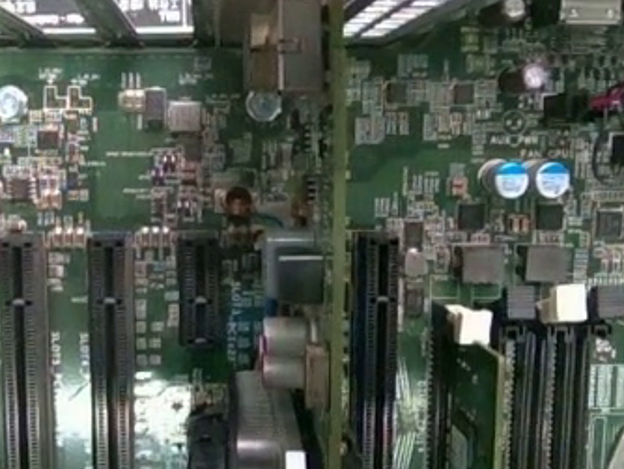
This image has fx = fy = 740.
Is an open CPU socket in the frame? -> No.
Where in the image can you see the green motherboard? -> <135, 161>
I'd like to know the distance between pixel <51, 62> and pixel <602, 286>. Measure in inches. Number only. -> 5.2
